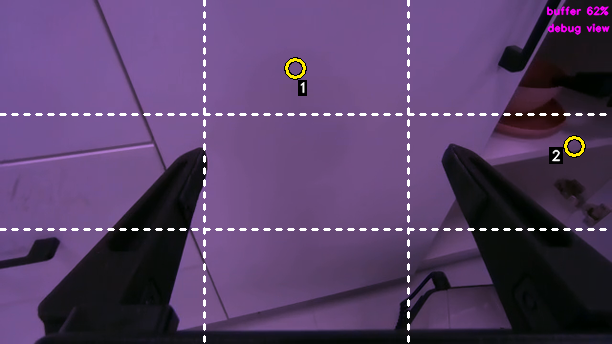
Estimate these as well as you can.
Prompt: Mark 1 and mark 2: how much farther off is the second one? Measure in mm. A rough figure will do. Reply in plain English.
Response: Roughly 222 mm.

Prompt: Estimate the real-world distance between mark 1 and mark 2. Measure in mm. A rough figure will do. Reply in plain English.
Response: It comes to 468 mm.

